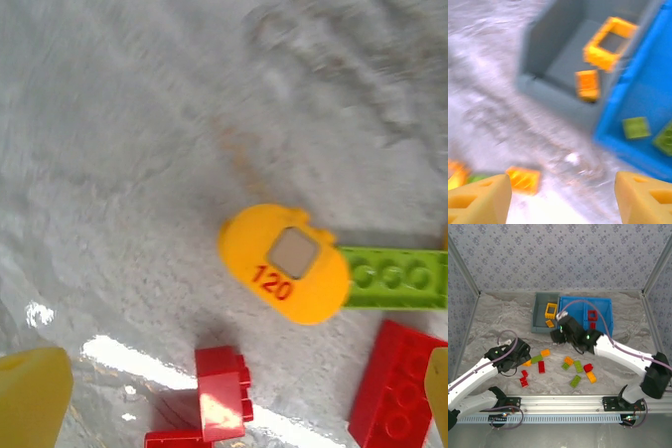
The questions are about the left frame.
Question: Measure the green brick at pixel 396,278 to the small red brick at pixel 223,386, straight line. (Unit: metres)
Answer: I get 0.104 metres.

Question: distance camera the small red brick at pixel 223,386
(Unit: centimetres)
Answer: Approximately 17.0 centimetres.

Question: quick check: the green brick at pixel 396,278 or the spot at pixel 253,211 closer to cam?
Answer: The spot at pixel 253,211 is the nearer one.

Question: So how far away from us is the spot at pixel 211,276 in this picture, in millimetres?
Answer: Somewhere near 200 millimetres.

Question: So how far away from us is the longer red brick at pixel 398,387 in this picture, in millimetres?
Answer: The camera is 189 millimetres from the longer red brick at pixel 398,387.

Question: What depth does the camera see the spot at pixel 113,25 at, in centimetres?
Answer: Estimated at 19.1 centimetres.

